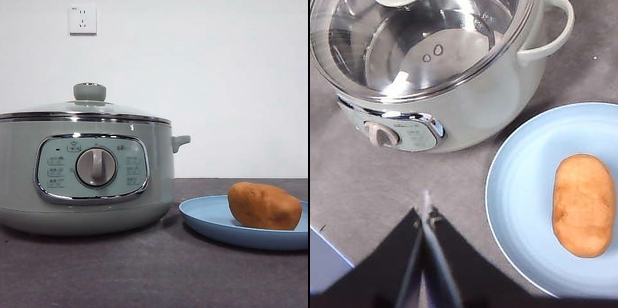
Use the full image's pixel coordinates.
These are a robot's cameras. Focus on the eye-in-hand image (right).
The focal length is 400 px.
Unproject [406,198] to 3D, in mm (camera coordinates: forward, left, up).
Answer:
(461, 65, -51)

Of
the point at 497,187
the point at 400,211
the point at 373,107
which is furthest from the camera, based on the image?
the point at 400,211

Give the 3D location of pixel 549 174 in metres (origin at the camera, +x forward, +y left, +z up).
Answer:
(0.430, -0.088, -0.022)

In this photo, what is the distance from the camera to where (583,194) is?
1.194 feet

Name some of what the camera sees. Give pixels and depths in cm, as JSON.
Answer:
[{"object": "steamer", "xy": [489, 117], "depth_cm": 40.6}]

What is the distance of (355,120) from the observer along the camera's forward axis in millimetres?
403

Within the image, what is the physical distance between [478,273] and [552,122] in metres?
0.368

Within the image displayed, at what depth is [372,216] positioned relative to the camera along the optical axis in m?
0.461

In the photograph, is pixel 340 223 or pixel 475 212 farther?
pixel 340 223

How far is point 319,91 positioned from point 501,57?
0.310 metres

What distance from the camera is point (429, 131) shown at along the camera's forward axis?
1.255ft

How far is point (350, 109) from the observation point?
0.391 meters

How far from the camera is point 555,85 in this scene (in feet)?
1.567

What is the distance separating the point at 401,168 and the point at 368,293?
15.87 inches

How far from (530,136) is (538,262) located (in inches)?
5.09

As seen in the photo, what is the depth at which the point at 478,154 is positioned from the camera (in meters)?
0.463

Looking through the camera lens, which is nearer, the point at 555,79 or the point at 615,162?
the point at 615,162

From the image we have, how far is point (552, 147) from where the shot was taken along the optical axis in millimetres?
440
